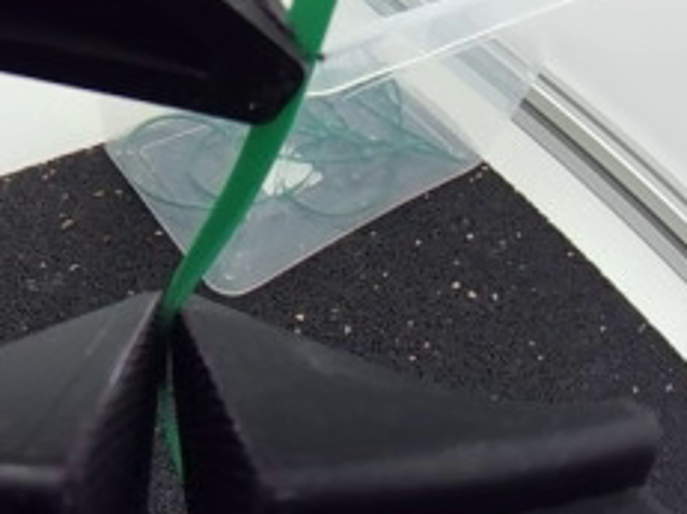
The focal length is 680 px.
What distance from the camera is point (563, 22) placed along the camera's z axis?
1.710 ft

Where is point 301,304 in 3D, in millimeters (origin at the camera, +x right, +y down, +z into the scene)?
(-22, 25, 363)

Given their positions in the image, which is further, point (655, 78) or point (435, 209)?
point (655, 78)

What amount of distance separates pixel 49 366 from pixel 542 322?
1.210 ft

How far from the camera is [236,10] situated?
0.066m

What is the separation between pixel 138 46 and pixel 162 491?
0.251m

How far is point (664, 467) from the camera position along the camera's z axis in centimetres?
35.4

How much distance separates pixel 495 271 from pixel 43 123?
306 mm

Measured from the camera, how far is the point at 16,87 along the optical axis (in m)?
0.417

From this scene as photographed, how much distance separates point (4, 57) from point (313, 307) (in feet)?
0.984

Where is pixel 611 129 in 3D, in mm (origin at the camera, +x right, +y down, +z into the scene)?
(220, -91, 511)

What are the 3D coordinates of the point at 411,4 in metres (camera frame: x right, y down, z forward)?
(0.056, -0.184, 0.480)

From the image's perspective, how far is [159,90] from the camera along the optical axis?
2.90 inches

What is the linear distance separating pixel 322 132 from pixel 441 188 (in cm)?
11.0

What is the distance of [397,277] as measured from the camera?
1.286 ft

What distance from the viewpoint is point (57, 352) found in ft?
0.225

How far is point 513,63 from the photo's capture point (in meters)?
0.380

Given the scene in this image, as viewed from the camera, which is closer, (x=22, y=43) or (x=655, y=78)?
(x=22, y=43)

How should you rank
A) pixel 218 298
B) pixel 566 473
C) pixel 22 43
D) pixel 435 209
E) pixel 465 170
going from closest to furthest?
pixel 566 473
pixel 22 43
pixel 218 298
pixel 435 209
pixel 465 170

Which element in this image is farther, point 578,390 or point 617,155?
point 617,155

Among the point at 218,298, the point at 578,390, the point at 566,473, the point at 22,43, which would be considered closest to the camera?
the point at 566,473

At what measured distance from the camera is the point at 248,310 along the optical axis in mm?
350

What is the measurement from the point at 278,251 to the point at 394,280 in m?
0.070
